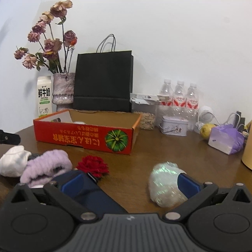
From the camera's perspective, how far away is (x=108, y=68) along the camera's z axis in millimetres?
554

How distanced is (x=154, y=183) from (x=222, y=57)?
0.72m

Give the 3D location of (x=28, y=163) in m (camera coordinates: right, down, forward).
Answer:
(-0.172, 0.062, 0.205)

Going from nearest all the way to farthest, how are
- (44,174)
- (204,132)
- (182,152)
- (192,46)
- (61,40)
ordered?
(44,174)
(182,152)
(204,132)
(192,46)
(61,40)

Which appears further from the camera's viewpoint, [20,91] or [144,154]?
[20,91]

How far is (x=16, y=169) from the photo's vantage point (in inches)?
7.69

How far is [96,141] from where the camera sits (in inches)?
14.40

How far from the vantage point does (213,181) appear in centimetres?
24.8

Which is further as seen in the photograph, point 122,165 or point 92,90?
point 92,90

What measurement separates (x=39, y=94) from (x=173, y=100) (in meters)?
0.60

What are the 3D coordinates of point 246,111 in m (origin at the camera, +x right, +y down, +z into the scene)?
(0.651, -0.100, 0.580)

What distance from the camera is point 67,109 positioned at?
60.0 cm

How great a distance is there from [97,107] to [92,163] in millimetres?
379

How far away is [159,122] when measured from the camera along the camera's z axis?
631 millimetres

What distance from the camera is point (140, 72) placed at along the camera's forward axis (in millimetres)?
646

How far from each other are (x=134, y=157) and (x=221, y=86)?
58.3 centimetres

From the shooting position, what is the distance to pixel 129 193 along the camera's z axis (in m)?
0.22
